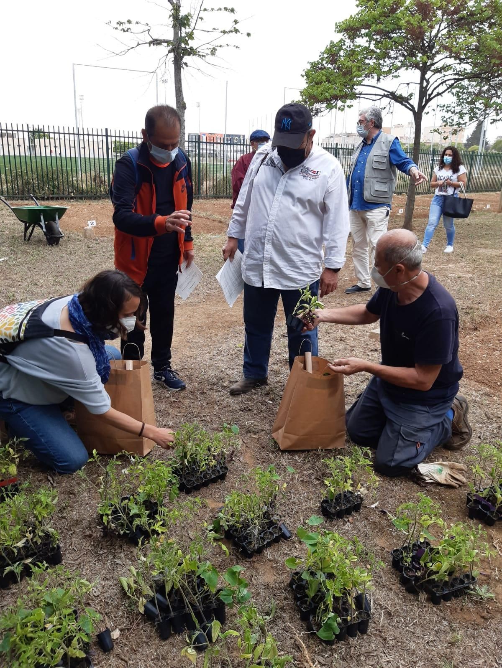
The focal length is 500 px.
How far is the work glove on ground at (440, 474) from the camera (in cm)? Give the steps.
Opposite edges: (413, 472), (466, 478)
Physical span: about 28.7 cm
Span in pixels = sqrt((466 - 413)^2 + (478 - 472)^2) = 53 px
Depth = focal length * physical span / span in pixels = 500 * 28.7 / 53 = 270.8 cm
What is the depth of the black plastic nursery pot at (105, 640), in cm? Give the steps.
Opposite edges: (103, 630), (108, 652)
Physical span: about 8.0 cm
Span in pixels = sqrt((108 - 103)^2 + (652 - 630)^2) = 23 px
Depth = focal length * physical span / span in pixels = 500 * 8.0 / 23 = 173.9 cm
